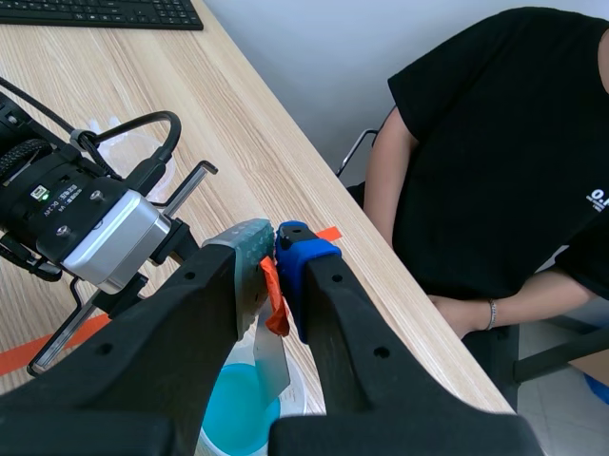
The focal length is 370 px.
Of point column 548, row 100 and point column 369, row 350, point column 548, row 100 is lower.
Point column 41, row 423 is 13.8 in above the tabletop.
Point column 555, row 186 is 5.0 in above the tabletop.
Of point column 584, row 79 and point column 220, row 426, point column 584, row 79 is higher.
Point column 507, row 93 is 7.1 in above the tabletop.
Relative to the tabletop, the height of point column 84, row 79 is 0.0 in.
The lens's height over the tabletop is 16.0 in.
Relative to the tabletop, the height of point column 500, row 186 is 3.0 in.
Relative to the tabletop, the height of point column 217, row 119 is 0.0 in.
